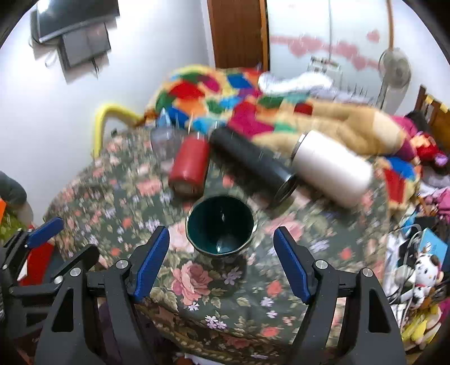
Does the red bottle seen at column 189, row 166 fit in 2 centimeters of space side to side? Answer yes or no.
No.
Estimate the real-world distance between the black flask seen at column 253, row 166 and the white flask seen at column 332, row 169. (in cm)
13 centimeters.
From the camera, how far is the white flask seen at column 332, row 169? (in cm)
22 centimeters.
